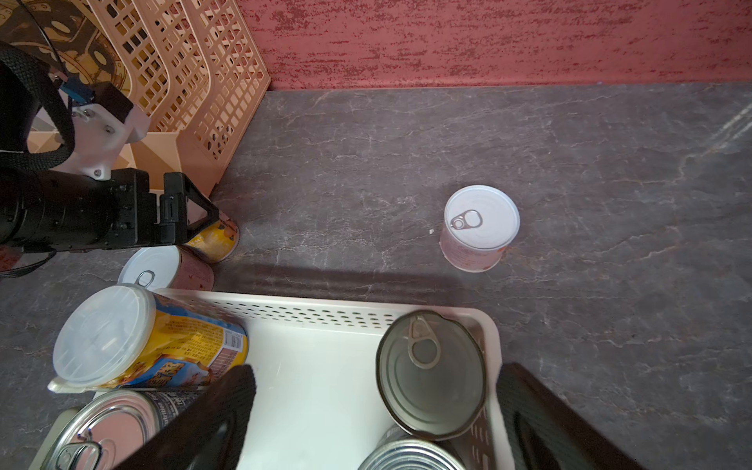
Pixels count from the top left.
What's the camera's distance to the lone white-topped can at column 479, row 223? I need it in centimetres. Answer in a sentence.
The estimated depth of the lone white-topped can at column 479, row 223 from the camera is 28 cm.
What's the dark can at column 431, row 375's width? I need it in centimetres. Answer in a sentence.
The real width of the dark can at column 431, row 375 is roughly 7 cm.
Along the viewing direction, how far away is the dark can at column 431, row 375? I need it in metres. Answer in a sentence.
The dark can at column 431, row 375 sits 0.18 m from the camera.
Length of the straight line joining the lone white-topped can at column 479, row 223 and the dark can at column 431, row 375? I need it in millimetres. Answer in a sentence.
The distance of the lone white-topped can at column 479, row 223 from the dark can at column 431, row 375 is about 159 mm.
